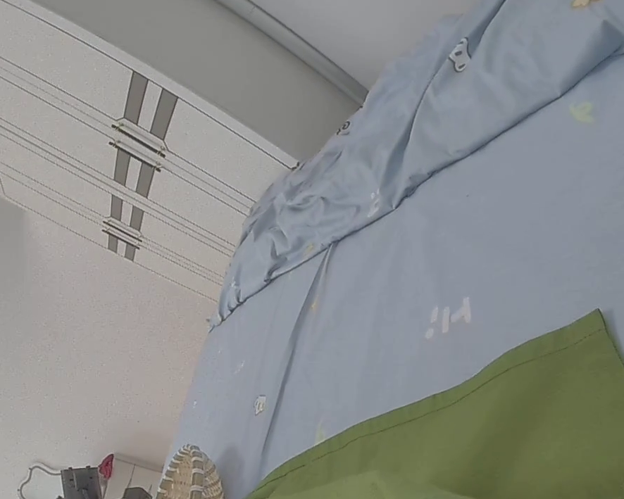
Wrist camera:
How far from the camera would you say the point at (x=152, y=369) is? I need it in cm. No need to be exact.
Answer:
273 cm
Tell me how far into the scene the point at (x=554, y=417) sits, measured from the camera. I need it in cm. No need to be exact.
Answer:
15 cm
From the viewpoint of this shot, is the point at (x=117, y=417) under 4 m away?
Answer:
Yes
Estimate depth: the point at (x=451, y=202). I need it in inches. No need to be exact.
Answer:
15 in
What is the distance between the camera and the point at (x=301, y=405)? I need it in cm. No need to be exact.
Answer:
44 cm
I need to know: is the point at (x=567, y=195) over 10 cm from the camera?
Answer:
Yes
